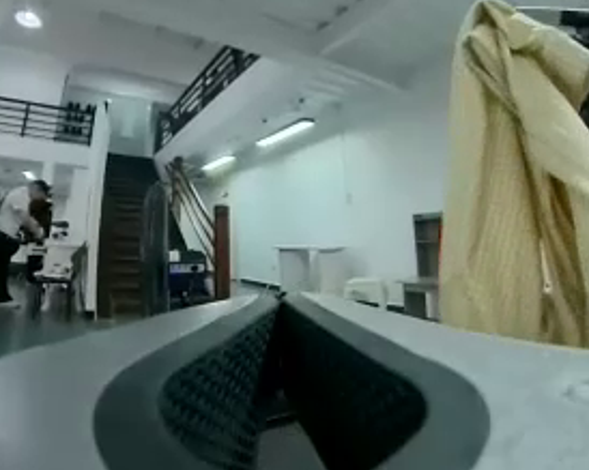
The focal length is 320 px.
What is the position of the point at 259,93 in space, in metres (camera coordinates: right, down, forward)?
(-0.377, -1.481, 3.174)

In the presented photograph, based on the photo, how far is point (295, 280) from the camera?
4326 millimetres

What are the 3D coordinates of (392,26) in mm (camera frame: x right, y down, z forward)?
(878, -1731, 2320)

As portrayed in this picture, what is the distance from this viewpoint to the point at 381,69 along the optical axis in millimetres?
2916

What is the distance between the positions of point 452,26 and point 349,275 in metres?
2.999

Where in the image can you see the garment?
(544, 198)

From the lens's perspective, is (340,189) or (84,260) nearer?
(84,260)

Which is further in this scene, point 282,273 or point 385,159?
point 282,273

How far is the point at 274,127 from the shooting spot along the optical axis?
4700mm

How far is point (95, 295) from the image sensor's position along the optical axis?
10.599 feet

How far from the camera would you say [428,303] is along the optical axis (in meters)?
3.098

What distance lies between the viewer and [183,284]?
144.2 centimetres

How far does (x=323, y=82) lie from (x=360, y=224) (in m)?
1.742

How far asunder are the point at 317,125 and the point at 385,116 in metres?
1.192

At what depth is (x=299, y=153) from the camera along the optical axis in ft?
15.348

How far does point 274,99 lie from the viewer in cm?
347.7

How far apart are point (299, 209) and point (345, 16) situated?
2.989 metres

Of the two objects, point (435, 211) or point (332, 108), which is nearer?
point (435, 211)
